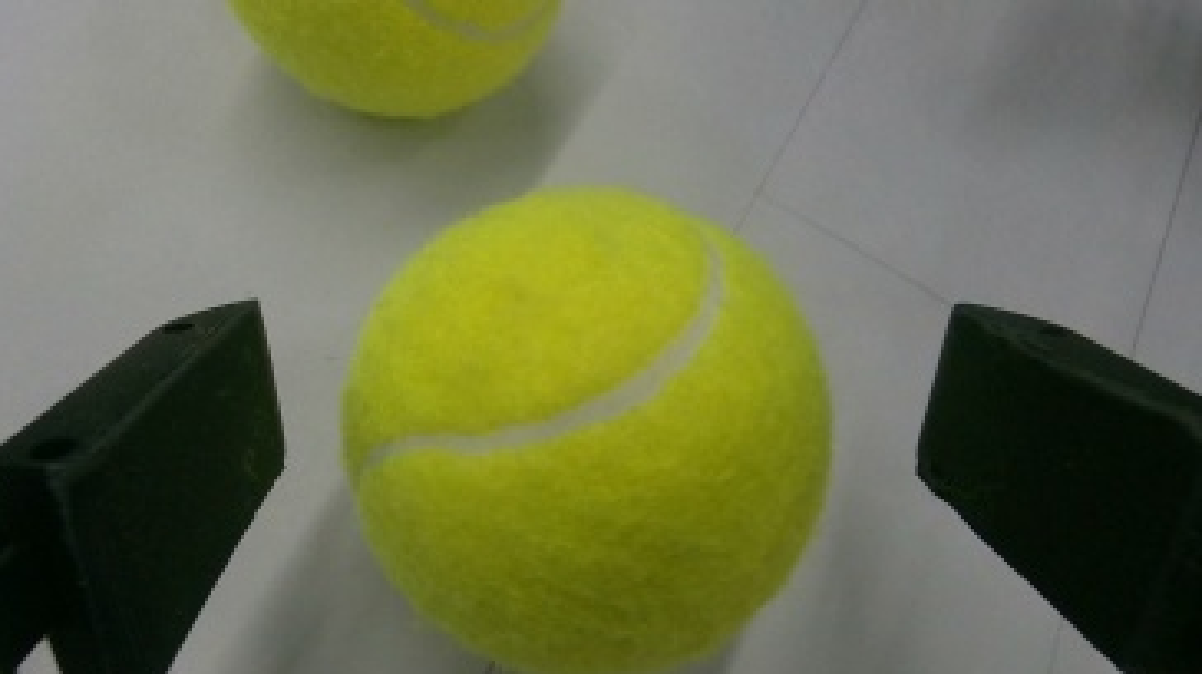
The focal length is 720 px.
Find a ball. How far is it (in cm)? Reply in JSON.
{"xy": [589, 434], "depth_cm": 7.2}
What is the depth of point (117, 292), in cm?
13.4
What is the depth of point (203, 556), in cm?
7.7
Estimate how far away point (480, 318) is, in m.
0.077
